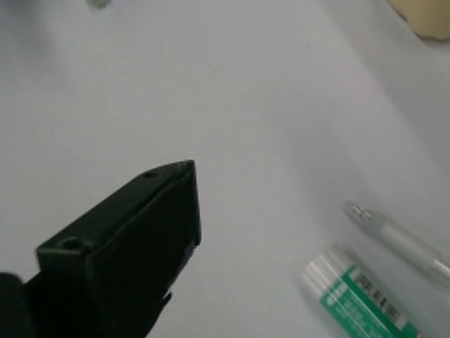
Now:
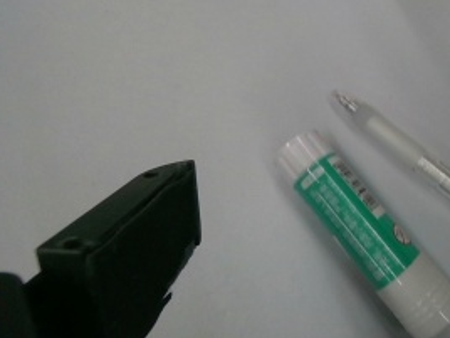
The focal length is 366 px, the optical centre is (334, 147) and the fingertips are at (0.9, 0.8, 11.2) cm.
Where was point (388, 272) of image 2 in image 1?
out of view
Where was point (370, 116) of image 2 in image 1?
[383, 223]
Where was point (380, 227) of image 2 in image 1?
out of view
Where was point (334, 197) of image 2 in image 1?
[359, 312]
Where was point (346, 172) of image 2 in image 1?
[367, 284]
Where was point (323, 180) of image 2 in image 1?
[347, 296]
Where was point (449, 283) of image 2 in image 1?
out of view
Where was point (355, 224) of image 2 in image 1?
out of view
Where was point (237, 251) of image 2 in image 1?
out of view
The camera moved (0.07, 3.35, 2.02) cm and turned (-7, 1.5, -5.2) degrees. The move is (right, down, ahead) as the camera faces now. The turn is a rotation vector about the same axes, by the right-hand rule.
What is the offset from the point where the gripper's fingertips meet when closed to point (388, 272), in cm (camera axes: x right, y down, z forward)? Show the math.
In image 1: out of view, so can't triangulate
Estimated depth ≈ 14.4 cm
Right of the camera = (x − centre x) × depth ÷ focal length = (388 − 334) × 14.4 ÷ 366 = 2.1 cm
Down from the camera = (y − centre y) × depth ÷ focal length = (272 − 147) × 14.4 ÷ 366 = 4.9 cm
Offset = (right, down, depth) − fingertips = (2.1, 4.9, 14.4) − (0.9, 0.8, 11.2) = (1.2, 4.1, 3.2) cm
Between the fingers? no
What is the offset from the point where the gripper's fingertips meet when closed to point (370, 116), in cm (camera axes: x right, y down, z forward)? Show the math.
In image 1: (383, 223)
Lens distortion: small
Corrected for the turn = (383, 223) rotated by (7, -1.5, 5.2) degrees = (368, 181)
Parallax in y = 181 − 116 = 65 px
Pixels from centre = 181 − 147 = 34 px
Depth = (focal length × move down − pixels from centre × move ahead) ÷ parallax = (366 × 3.35 − 34 × 2.02) ÷ 65 = (1226.1 − 68.68) ÷ 65 = 1157.42 ÷ 65 = 17.8 cm
Right of the camera = (x − centre x) × depth ÷ focal length = (370 − 334) × 17.8 ÷ 366 = 1.8 cm
Down from the camera = (y − centre y) × depth ÷ focal length = (116 − 147) × 17.8 ÷ 366 = -1.5 cm
Offset = (right, down, depth) − fingertips = (1.8, -1.5, 17.8) − (0.9, 0.8, 11.2) = (0.9, -2.3, 6.6) cm
Between the fingers? no
